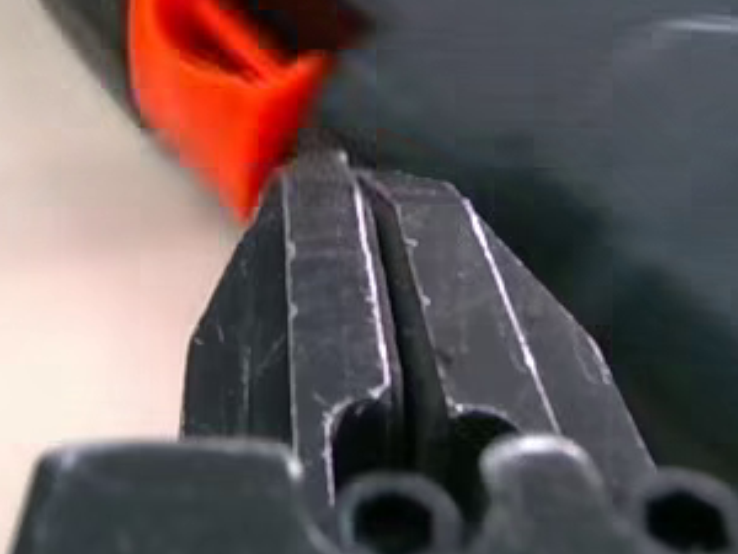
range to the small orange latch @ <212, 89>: 0.135m
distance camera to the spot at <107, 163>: 0.167m
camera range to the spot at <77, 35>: 0.170m
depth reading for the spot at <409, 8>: 0.118m
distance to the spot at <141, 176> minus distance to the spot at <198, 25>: 0.024m
